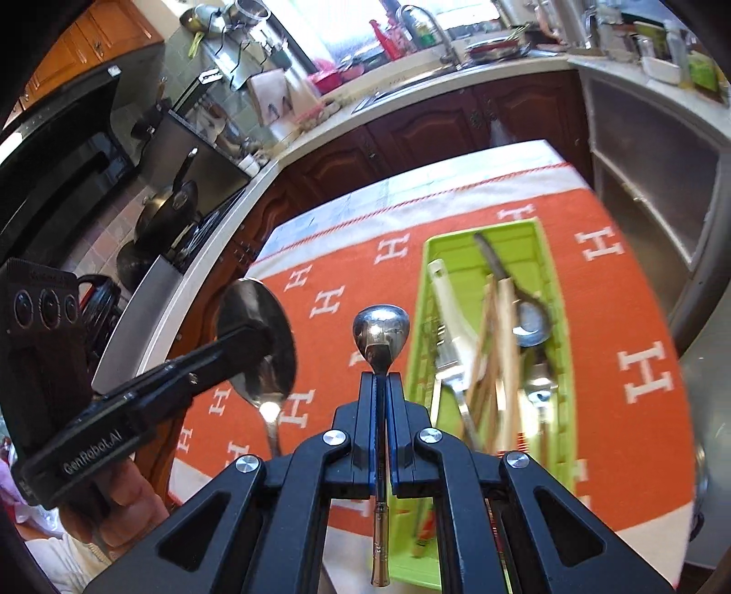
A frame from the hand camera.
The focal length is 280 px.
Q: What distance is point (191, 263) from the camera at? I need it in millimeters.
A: 600
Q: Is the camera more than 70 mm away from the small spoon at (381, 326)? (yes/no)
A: Yes.
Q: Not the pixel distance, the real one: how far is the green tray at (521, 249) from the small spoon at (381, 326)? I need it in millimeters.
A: 200
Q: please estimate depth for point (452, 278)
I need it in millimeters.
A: 293
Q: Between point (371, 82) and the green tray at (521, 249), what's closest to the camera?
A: green tray at (521, 249)
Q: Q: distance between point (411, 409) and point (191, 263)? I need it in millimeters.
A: 726
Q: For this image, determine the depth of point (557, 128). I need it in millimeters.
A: 626
